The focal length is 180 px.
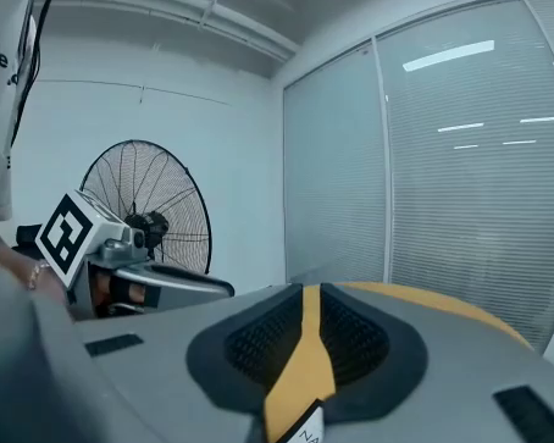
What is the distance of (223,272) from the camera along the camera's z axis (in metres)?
1.804

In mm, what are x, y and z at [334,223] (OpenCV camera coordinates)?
(453, 27, 1409)

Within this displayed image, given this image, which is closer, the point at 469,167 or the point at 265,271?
the point at 469,167

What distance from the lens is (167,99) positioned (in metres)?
1.375

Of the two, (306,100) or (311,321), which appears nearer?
(311,321)

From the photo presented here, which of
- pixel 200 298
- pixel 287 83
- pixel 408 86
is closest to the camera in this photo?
pixel 200 298

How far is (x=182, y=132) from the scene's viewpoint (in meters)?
1.503

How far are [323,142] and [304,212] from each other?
0.657m

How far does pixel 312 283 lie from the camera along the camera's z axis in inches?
66.67

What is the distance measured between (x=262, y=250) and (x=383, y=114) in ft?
5.574

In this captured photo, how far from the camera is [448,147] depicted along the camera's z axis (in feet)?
2.219

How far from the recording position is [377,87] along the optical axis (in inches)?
36.72

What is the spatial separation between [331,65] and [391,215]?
1.364m

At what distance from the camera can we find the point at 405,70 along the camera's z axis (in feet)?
2.450

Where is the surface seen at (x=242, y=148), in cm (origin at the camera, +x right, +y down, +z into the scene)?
(-37.6, -74.5, 181.7)

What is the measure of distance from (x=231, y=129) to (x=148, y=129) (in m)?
0.779

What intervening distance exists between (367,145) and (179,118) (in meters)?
1.632

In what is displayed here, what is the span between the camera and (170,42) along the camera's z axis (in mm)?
1235

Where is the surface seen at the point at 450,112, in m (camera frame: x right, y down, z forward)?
(0.929, -0.561, 0.615)

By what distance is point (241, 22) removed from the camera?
3.580 ft

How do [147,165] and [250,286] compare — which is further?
[250,286]

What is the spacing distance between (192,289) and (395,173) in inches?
46.74

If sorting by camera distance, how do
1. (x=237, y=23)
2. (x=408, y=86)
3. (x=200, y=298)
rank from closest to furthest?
(x=200, y=298) < (x=408, y=86) < (x=237, y=23)
